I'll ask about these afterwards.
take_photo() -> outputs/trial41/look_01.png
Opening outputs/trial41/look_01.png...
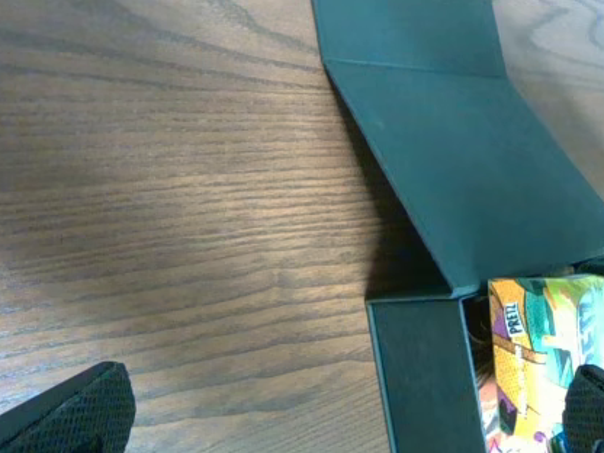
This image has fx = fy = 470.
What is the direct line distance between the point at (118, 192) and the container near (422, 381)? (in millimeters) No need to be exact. 198
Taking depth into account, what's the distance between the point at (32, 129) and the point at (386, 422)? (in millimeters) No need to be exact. 261
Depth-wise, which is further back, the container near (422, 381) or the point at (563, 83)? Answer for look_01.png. point at (563, 83)
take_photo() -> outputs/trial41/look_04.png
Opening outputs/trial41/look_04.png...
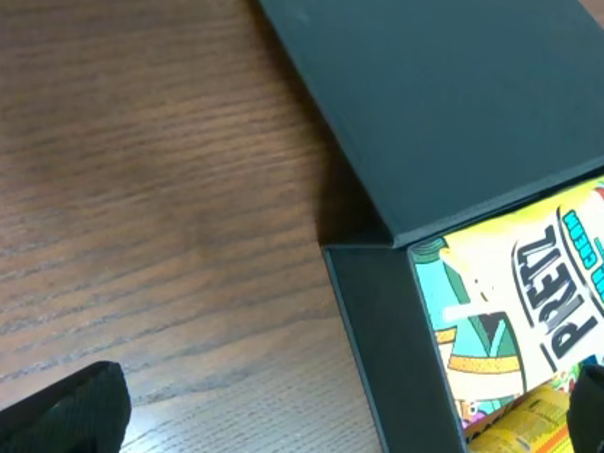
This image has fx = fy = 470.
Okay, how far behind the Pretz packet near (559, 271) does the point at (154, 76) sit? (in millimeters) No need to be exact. 31
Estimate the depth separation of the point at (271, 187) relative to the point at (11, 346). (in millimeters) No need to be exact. 38
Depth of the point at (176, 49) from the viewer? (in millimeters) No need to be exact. 232
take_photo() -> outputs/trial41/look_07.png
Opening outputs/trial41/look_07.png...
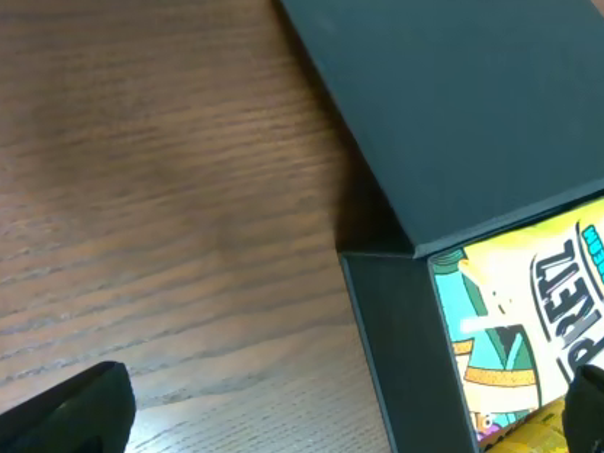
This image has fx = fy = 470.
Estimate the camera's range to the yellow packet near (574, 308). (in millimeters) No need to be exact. 196
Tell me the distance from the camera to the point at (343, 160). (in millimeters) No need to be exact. 257
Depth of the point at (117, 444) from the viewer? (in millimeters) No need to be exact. 95
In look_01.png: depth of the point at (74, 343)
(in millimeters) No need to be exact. 231
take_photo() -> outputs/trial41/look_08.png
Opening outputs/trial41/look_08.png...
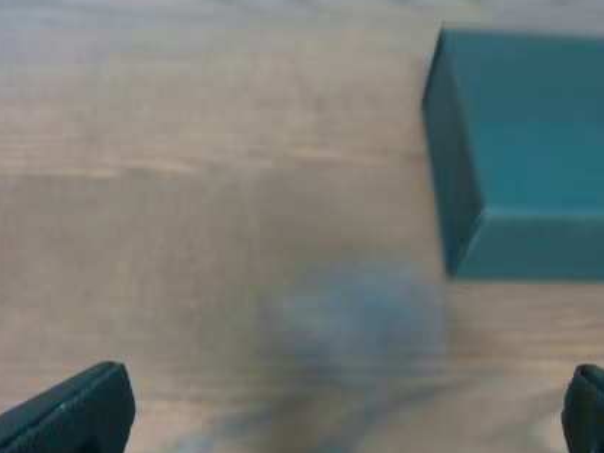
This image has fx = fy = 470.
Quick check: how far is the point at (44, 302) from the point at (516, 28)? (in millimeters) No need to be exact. 512
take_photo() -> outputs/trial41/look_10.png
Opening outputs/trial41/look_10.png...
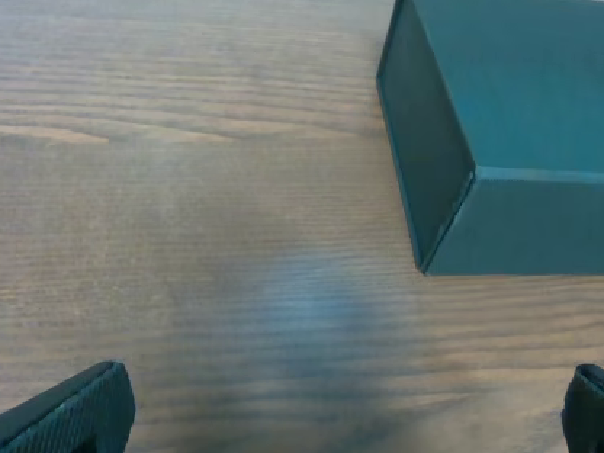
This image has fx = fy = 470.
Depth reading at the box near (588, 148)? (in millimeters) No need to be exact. 207
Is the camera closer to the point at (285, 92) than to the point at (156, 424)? No
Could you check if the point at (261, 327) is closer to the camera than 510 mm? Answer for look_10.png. Yes
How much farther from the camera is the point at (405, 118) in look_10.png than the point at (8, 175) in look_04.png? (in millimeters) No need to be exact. 79
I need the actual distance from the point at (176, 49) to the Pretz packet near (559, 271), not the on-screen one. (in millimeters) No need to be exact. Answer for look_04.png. 206
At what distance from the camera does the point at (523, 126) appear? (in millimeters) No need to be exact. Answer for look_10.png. 212
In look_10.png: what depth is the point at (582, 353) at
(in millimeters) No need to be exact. 235
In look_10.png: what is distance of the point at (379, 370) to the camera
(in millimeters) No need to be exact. 221
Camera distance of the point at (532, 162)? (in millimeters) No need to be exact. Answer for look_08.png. 271
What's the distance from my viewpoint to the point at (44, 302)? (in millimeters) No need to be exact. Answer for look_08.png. 316
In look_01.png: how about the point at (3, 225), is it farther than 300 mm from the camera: No
